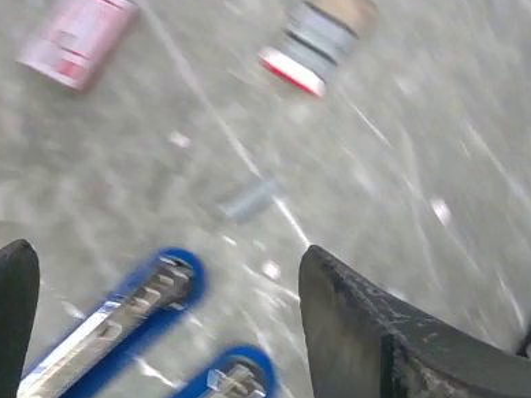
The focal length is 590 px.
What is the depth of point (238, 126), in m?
0.363
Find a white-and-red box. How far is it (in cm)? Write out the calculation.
Location: (66, 52)
Opposite edges: (51, 17), (108, 54)
Size in pixels = √((108 - 51)² + (54 - 17)²) = 68 px
True size ≈ 4.5 cm
Depth = focal length · true size / size in pixels = 590 · 4.5 / 68 = 39.0 cm
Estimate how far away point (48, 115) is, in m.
0.366
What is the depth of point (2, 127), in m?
0.363
